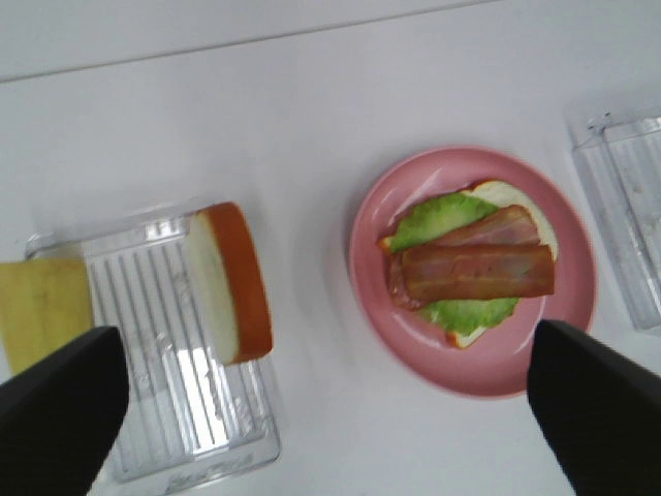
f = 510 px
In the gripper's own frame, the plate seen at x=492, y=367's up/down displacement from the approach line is 19cm down.
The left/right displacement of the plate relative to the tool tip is 14cm to the right.
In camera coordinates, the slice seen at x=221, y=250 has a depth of 29cm.
